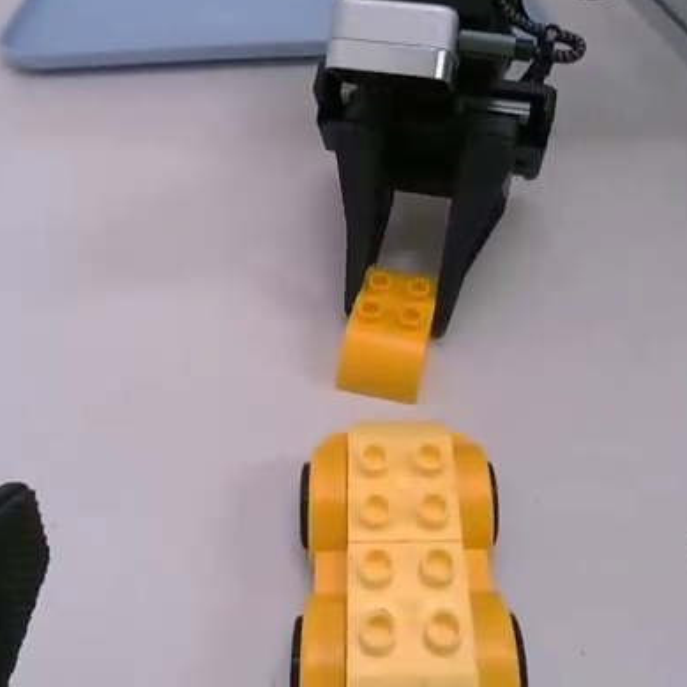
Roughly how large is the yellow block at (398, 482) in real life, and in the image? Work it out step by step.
Real size ≈ 3.1 cm
Opposite edges: (348, 484), (456, 481)
Apparent size = √((456 - 348)² + (484 - 481)²) = 108 px
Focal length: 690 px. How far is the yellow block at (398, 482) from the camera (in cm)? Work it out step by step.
Depth = focal length · real size / apparent size = 690 · 3.1 / 108 = 19.8 cm
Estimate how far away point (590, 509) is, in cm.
23.7
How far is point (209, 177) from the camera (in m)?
0.37
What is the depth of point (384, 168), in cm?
29.7
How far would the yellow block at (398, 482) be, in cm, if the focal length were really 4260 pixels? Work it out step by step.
Depth = focal length · real size / apparent size = 4260 · 3.1 / 108 = 122.3 cm
